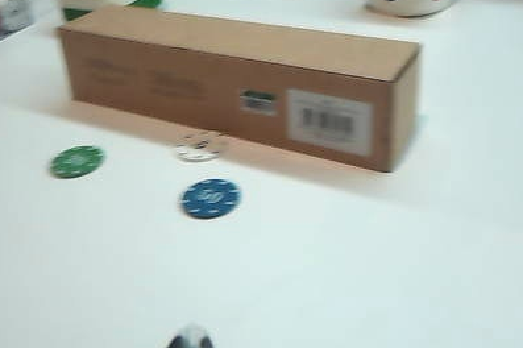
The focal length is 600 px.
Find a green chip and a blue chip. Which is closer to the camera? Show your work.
Green chip: pixel (79, 160), depth ≈ 43.6 cm
Blue chip: pixel (211, 198), depth ≈ 38.2 cm
Compare the depths: 38.2 < 43.6
Closer: blue chip
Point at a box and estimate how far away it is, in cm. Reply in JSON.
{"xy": [326, 94], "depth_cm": 39.0}
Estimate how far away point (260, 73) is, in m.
0.411
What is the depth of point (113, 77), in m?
0.488
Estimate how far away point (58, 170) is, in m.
0.427
